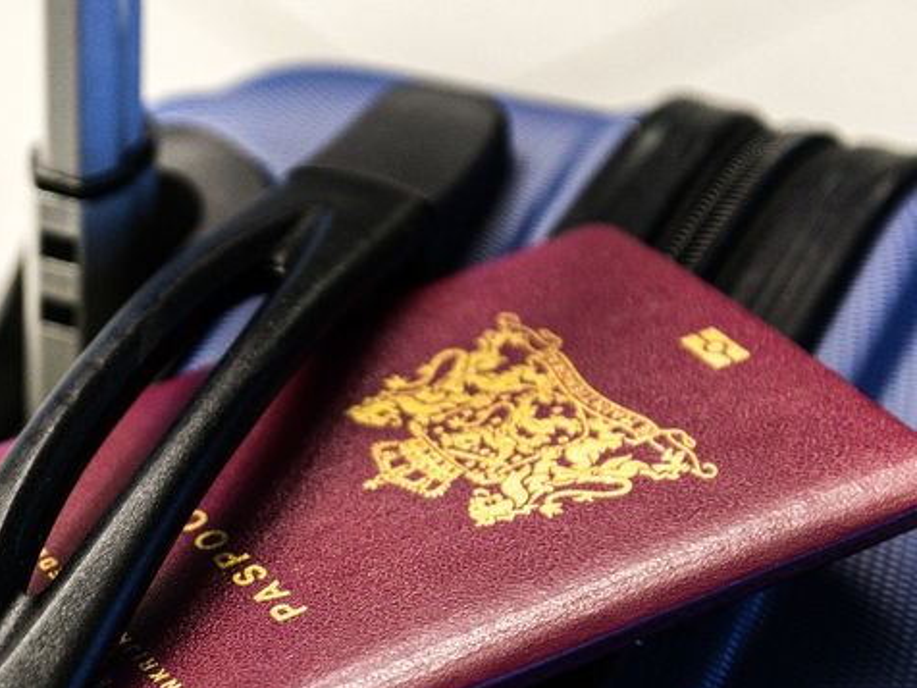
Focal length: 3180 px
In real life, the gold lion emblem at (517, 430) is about 55 mm long.
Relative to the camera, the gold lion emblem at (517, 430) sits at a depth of 472 mm.
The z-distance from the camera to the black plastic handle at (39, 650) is 426 mm.
